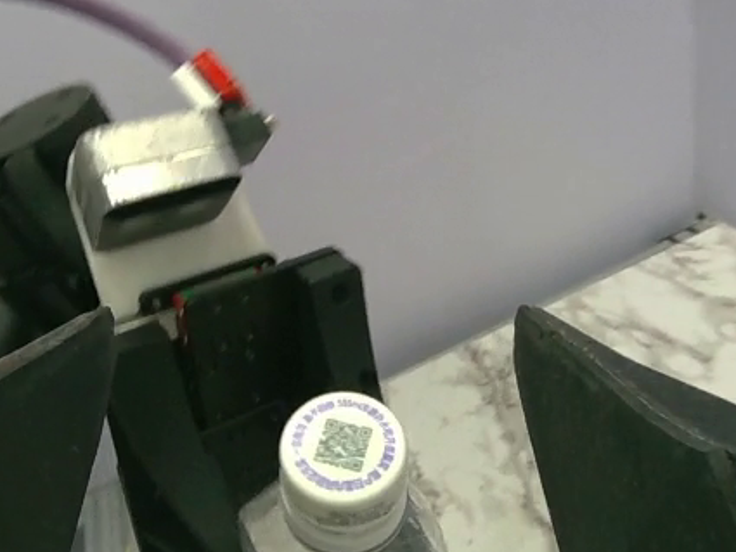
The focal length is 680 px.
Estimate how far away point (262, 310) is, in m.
0.230
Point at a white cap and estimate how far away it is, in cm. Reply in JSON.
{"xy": [342, 447], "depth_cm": 15.2}
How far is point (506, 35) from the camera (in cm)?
68.0
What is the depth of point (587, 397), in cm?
10.2
